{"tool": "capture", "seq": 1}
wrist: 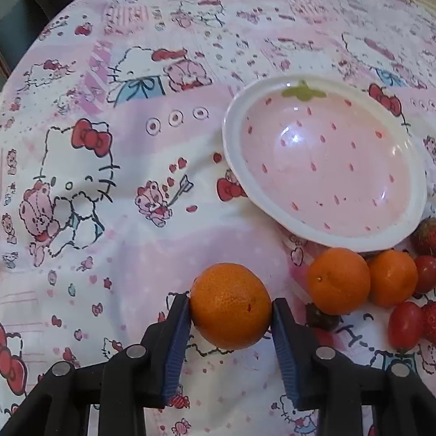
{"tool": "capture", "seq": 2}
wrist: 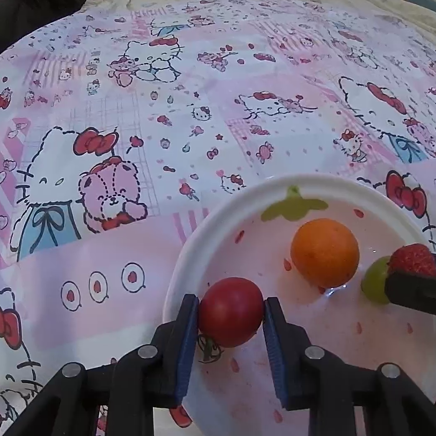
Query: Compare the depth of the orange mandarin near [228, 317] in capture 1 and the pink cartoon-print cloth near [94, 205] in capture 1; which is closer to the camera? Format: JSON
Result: {"answer": "orange mandarin"}
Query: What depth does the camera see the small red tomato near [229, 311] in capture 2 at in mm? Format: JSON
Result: {"answer_mm": 106}
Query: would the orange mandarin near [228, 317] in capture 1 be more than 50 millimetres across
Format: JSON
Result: {"answer": false}
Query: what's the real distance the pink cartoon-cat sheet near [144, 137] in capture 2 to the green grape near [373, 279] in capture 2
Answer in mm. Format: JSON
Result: {"answer_mm": 199}
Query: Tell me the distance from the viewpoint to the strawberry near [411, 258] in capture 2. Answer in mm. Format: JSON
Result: {"answer_mm": 116}
